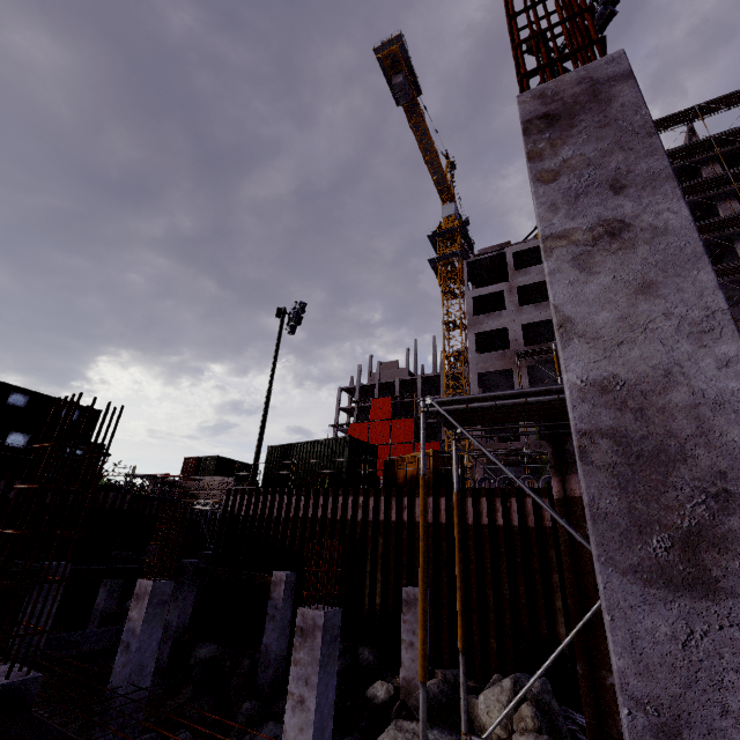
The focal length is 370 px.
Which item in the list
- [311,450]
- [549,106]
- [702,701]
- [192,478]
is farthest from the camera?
[192,478]

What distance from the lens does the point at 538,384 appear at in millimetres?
34781

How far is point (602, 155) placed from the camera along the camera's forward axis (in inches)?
77.8

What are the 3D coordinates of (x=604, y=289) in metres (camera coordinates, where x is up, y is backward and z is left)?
(0.37, -1.69, -1.07)

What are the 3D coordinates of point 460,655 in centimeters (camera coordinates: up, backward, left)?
(-381, -495, -121)

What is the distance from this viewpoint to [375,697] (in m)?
10.0

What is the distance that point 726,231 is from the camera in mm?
27391

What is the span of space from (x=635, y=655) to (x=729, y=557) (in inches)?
16.9

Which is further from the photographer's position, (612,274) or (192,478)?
(192,478)

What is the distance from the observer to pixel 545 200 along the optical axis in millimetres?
2035

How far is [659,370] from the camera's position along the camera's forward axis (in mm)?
1466

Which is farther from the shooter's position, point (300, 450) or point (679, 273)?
point (300, 450)

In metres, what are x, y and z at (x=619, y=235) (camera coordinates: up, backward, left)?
(0.64, -1.76, -1.19)

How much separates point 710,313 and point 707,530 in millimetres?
820

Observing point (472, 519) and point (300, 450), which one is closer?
point (472, 519)

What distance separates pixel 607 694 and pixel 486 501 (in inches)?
352

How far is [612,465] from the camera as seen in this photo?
1.42m

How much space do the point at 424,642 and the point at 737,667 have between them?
3491 mm

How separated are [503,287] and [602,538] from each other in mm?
35899

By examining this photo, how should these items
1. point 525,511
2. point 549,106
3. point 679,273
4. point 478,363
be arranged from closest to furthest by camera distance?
point 679,273 → point 549,106 → point 525,511 → point 478,363

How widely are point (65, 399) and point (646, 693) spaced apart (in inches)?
200

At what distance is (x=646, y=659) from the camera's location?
3.84 feet

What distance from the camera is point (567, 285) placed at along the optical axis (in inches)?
70.2
